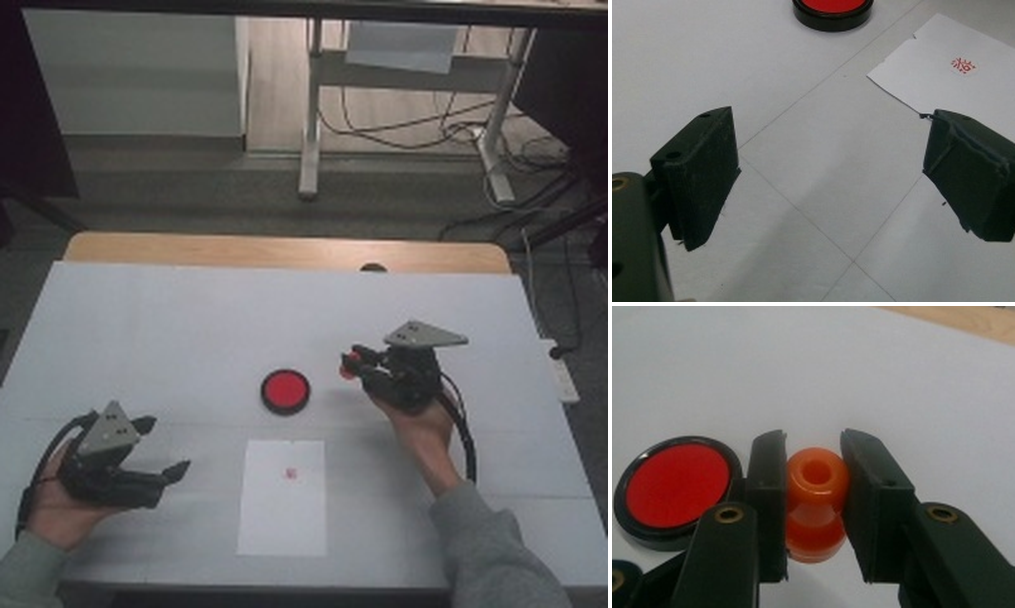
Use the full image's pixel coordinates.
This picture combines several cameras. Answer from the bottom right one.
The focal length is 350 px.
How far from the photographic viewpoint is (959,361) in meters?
0.265

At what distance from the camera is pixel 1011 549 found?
0.547ft

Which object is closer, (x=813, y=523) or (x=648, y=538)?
(x=813, y=523)

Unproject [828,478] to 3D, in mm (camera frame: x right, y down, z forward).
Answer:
(4, 6, 96)

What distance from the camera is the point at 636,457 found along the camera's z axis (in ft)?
0.630

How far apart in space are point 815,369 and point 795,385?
0.96 inches

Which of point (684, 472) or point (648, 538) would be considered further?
point (684, 472)

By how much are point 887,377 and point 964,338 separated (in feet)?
0.271

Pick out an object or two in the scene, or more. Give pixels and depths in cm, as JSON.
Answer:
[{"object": "black case", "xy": [675, 488], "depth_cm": 17.9}, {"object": "orange stamp", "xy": [813, 507], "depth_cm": 9.1}]

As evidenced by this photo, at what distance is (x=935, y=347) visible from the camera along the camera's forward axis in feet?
0.913

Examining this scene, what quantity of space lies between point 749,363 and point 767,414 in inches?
2.59

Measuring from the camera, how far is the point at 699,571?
0.177 feet

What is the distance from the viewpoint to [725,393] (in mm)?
250

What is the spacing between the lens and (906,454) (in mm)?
206

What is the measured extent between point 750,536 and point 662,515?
0.123 meters

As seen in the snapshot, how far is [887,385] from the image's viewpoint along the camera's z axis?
0.814 ft

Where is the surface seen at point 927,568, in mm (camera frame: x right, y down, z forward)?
(20, 20, 64)

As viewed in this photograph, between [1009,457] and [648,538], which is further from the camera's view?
[1009,457]
